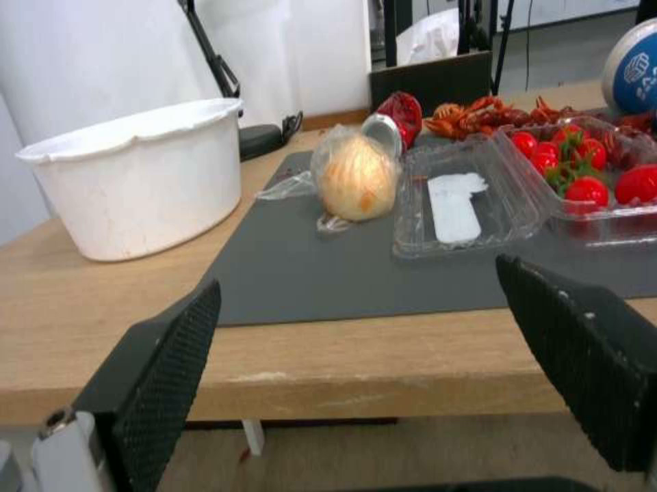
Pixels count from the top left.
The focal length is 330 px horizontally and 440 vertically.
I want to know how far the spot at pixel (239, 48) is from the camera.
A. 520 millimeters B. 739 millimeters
B.
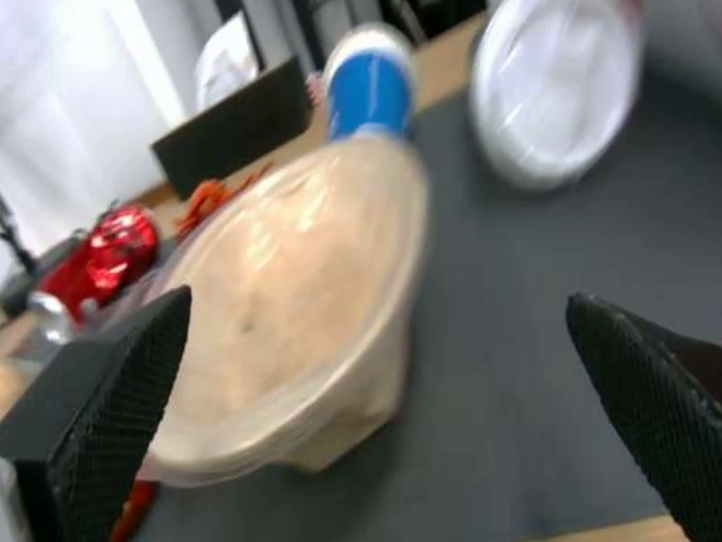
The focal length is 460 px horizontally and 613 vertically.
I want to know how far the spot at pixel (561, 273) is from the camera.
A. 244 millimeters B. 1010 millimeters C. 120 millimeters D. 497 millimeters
A.
